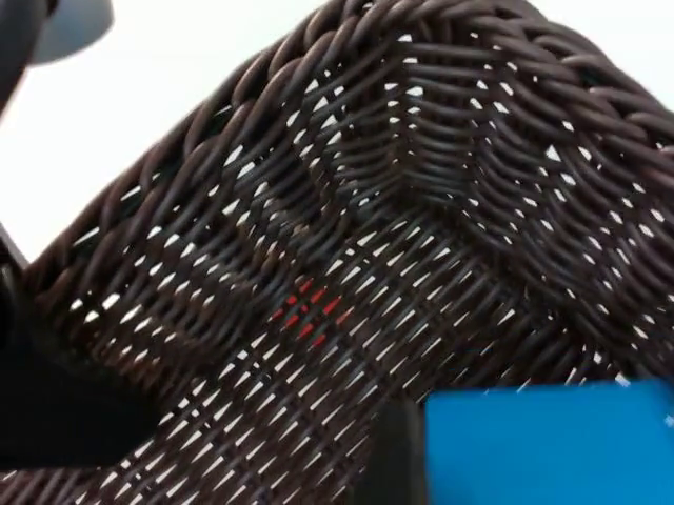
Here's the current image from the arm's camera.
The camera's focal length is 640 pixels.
depth reading for pixel (x=189, y=439)	265 millimetres
depth reading for pixel (x=57, y=221)	383 millimetres
depth reading for pixel (x=256, y=47)	406 millimetres
depth reading for pixel (x=163, y=65)	407 millimetres
depth reading for pixel (x=31, y=100)	408 millimetres
depth reading for pixel (x=415, y=480)	85 millimetres
pixel (x=27, y=197) camera distance	389 millimetres
